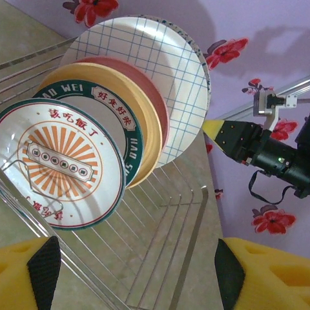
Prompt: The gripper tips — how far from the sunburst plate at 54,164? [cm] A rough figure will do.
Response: about 25 cm

